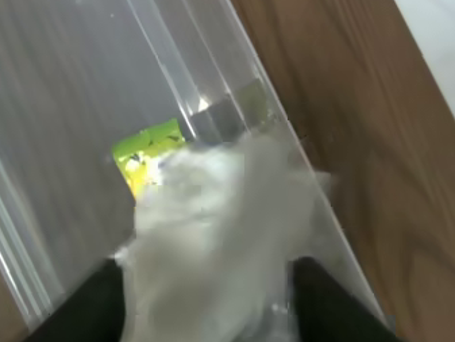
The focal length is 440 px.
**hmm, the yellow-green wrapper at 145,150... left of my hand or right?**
I'd say left.

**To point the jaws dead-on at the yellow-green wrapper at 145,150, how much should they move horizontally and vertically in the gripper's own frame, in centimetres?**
Shift 3.3 centimetres to the left and 5.1 centimetres down.

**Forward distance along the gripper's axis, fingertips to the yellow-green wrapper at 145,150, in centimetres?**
About 14.9 centimetres.

